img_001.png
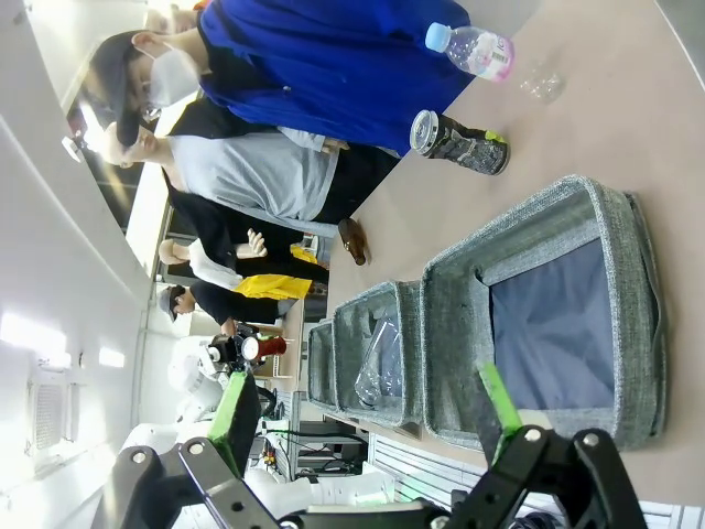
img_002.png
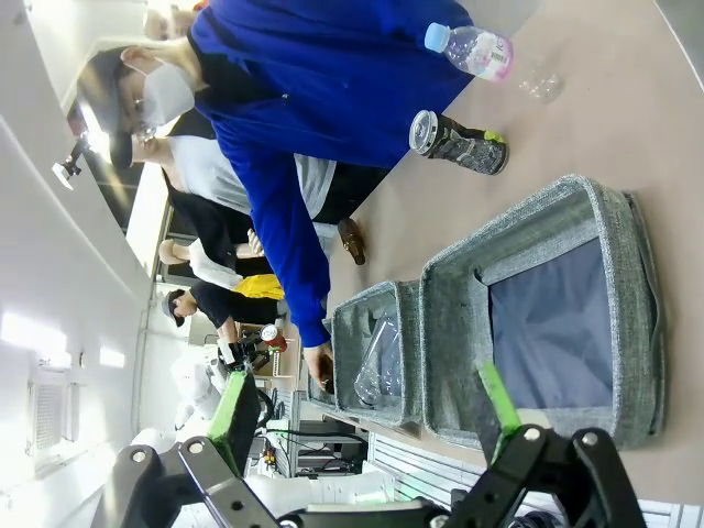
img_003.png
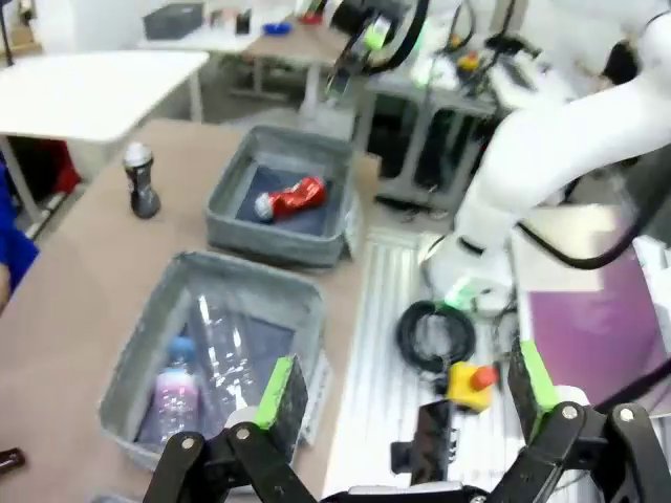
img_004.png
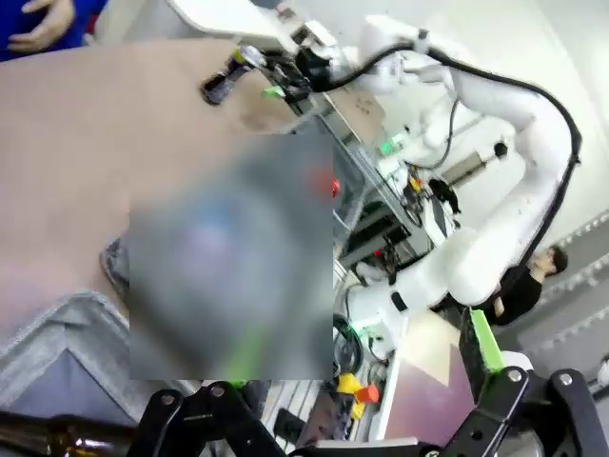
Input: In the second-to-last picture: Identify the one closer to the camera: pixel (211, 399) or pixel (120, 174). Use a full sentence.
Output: When pixel (211, 399) and pixel (120, 174) are compared by distance to the camera, the closer is pixel (211, 399).
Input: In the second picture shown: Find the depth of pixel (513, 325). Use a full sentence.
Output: Pixel (513, 325) is at a depth of 45.1 cm.
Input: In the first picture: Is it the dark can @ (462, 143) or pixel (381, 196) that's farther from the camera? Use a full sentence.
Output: Looking at the dark can @ (462, 143) and pixel (381, 196), the one further back is pixel (381, 196).
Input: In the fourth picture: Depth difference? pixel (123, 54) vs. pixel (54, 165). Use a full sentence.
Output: The depth of pixel (123, 54) minus the depth of pixel (54, 165) comes out to 17.3 cm.
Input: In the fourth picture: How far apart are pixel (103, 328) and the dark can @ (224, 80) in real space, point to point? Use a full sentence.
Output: In the real scene, pixel (103, 328) and the dark can @ (224, 80) are separated by 50.5 cm, point to point.
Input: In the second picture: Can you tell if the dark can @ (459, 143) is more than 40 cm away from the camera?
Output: Yes
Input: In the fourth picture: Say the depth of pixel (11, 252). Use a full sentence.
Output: The picture puts pixel (11, 252) at a depth of 24.8 cm.
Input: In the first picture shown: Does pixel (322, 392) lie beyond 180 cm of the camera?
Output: No
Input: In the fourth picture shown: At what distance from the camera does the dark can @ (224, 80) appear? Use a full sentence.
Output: The estimated depth of the dark can @ (224, 80) from the camera is 59.6 cm.
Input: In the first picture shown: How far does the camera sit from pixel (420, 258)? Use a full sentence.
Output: The depth of pixel (420, 258) is 72.9 cm.
